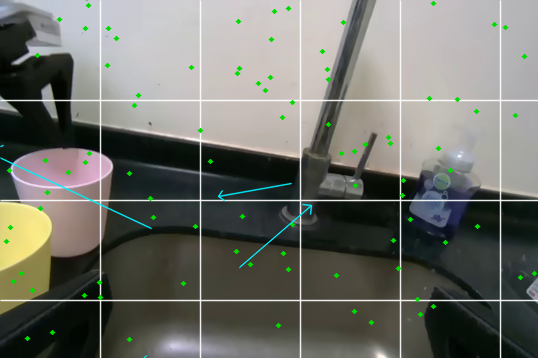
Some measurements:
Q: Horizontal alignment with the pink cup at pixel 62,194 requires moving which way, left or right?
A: To grasp the pink cup at pixel 62,194, the jaws have to slide left.
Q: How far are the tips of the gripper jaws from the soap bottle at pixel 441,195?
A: The gap between the jaw tips and the soap bottle at pixel 441,195 is about 16.0 inches.
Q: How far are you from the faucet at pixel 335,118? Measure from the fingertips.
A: The faucet at pixel 335,118 lies roughly 11.8 inches from the fingertips.
